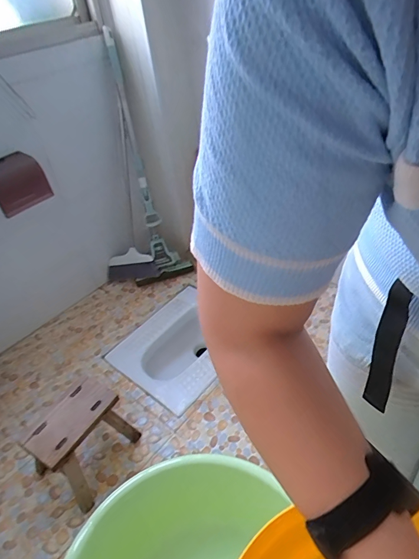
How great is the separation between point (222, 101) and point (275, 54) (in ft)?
0.12

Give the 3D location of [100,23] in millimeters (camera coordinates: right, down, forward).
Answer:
(-375, -876, 1290)

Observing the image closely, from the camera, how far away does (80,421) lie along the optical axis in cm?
104.1

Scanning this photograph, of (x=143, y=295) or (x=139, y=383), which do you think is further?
(x=143, y=295)

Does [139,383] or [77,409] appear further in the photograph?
[139,383]

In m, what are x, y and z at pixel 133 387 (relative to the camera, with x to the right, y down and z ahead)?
(-0.279, 0.393, 1.375)

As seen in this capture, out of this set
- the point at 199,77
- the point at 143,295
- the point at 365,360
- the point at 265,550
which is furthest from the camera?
the point at 143,295

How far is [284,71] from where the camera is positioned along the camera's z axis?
6.11 inches

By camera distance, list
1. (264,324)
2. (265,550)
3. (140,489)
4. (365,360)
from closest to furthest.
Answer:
(264,324)
(265,550)
(365,360)
(140,489)

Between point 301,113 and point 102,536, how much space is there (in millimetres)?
963

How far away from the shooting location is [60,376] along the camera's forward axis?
1.43 m

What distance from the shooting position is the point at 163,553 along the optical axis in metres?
0.90

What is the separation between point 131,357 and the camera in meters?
1.52

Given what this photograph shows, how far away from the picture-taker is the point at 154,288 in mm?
1824

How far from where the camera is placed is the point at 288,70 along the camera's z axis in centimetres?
15.4

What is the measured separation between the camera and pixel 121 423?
1133 mm

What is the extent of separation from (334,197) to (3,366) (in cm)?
160.0

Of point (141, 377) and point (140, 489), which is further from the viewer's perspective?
point (141, 377)

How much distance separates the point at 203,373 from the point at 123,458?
40.0cm

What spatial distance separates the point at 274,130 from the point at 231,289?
0.10m

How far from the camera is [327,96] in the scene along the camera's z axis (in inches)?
6.19

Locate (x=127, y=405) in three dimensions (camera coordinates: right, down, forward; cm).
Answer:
(-28.6, 43.8, 131.7)

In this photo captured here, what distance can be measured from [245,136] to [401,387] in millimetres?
445
